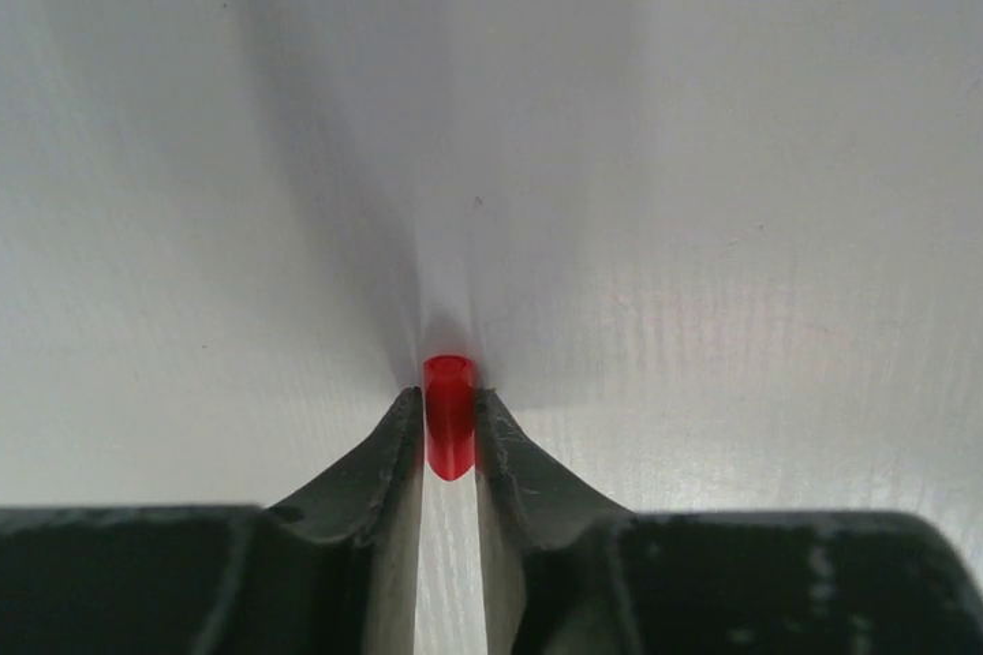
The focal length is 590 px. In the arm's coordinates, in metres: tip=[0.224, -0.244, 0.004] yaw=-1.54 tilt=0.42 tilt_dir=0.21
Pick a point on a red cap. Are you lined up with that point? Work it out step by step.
Red cap: at (451, 371)
Spot straight below the gripper: (450, 399)
Offset right in the image ≈ 0.000 m
Offset up in the image ≈ 0.012 m
Image right, in the arm's axes = (cos(yaw), sin(yaw)) = (cos(-1.54), sin(-1.54)) = (0.031, -1.000)
Image up, in the arm's axes = (-sin(yaw), cos(yaw)) = (1.000, 0.031)
Move = offset right × image right + offset up × image up = 0.000 × (0.031, -1.000) + 0.012 × (1.000, 0.031) = (0.012, 0.000) m
New position = tip + move = (0.224, -0.244) + (0.012, 0.000) = (0.236, -0.244) m
Length of the move = √(0.012² + 0.000²) = 0.012 m
Lined up (within 0.02 m)? 0.012 < 0.02, so yes
